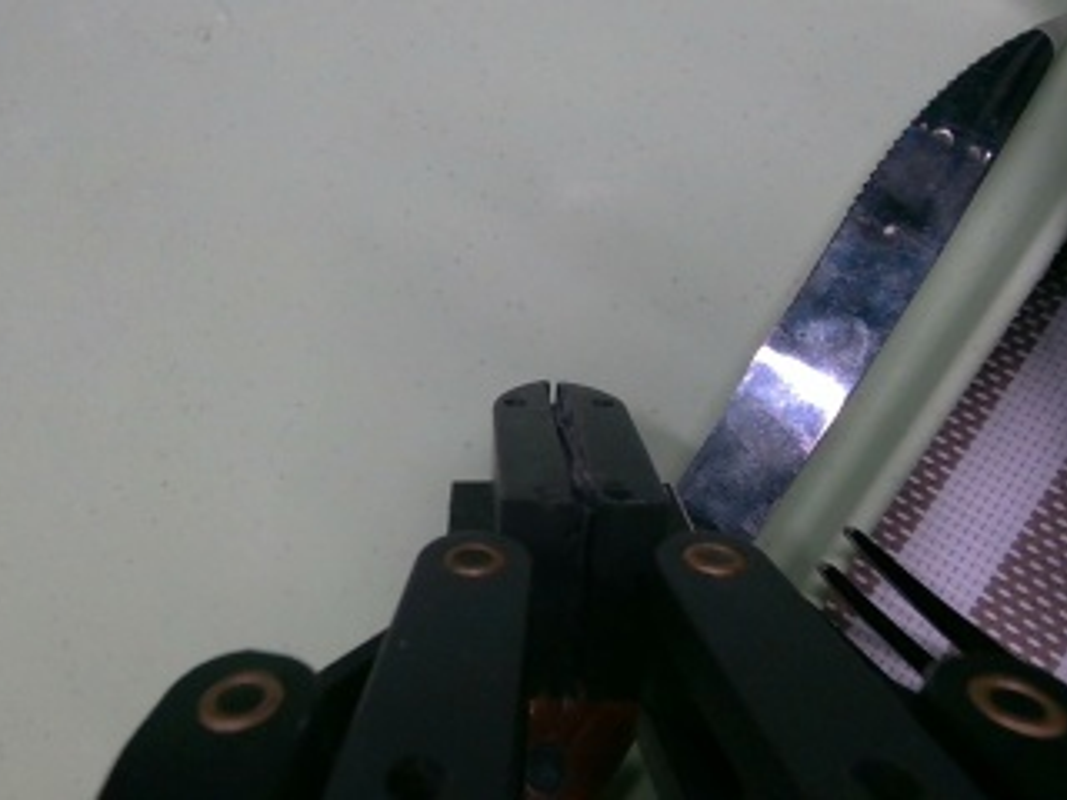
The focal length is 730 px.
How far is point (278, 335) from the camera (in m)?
0.134
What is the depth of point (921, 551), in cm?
10.1
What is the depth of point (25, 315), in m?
0.148
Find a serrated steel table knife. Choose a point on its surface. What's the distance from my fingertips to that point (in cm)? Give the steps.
Where the fingertips would meet: pixel (550, 440), depth ≈ 11.2 cm
Serrated steel table knife: pixel (851, 315), depth ≈ 10.8 cm
Forward = object depth - fingertip depth = 10.8 - 11.2 = -0.4 cm
Right of the fingertips ≈ 4.5 cm
Down from the fingertips ≈ -1.9 cm
Distance = √(forward² + right² + down²) = √((-0.4)² + 4.5² + (-1.9)²) = 4.9 cm
